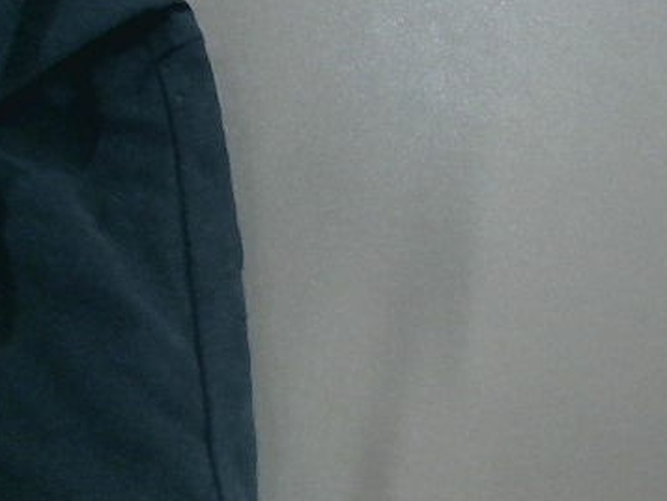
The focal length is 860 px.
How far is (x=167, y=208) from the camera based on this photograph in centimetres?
21.3

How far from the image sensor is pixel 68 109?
8.30 inches

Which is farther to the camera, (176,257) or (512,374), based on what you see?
(512,374)

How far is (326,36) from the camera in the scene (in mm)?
233

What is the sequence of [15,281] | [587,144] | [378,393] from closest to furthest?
[15,281]
[378,393]
[587,144]

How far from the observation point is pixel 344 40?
9.19 inches

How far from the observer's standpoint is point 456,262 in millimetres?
235

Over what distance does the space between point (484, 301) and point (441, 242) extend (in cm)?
2.0

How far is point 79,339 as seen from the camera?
0.205 meters

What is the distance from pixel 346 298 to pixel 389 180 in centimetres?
3.4

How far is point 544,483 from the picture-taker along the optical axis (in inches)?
9.22

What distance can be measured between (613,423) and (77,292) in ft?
0.482

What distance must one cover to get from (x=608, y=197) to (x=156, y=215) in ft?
0.420

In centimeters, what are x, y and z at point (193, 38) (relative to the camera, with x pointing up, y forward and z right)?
(5.3, 21.5, -3.5)

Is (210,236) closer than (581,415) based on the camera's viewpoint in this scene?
Yes

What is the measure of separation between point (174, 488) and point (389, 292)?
0.235ft

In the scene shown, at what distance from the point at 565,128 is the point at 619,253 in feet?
0.130

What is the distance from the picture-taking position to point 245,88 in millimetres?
227

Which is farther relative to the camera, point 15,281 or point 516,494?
point 516,494

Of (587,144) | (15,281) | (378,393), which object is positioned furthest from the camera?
(587,144)

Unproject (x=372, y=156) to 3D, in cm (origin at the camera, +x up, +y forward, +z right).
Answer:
(2.6, 23.2, 1.1)

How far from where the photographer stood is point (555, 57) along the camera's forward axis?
0.813ft

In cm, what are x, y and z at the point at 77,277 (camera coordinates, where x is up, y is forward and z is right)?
(-0.6, 20.7, -5.9)
